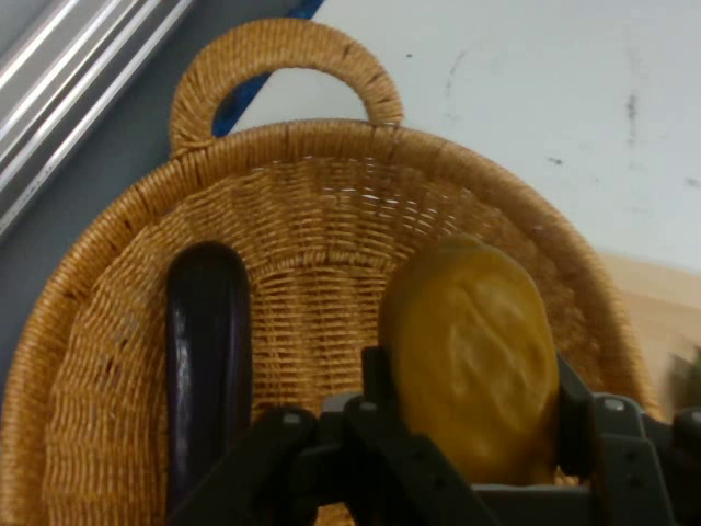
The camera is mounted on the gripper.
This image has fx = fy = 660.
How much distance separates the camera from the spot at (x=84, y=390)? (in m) approximately 0.312 m
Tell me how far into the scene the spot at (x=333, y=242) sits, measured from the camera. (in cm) approximately 36.8 cm
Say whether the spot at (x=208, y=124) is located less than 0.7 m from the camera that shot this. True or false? true
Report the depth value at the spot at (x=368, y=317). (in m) approximately 0.359 m
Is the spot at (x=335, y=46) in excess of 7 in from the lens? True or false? true
